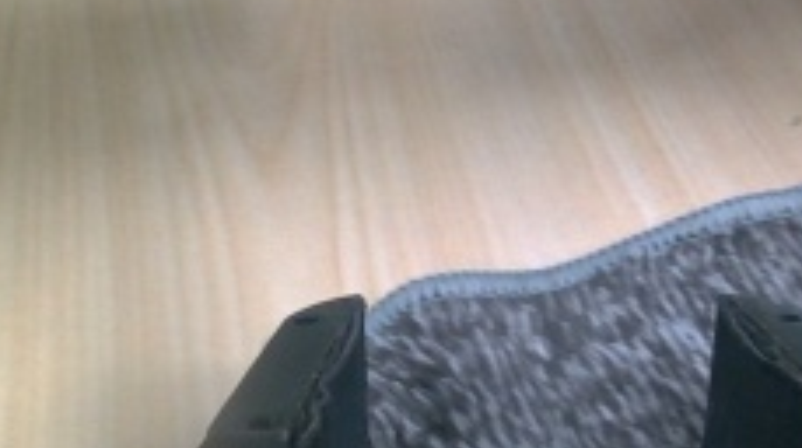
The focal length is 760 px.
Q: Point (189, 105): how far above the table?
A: Its height is 0.0 in.
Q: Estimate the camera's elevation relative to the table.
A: It's 4.4 in up.
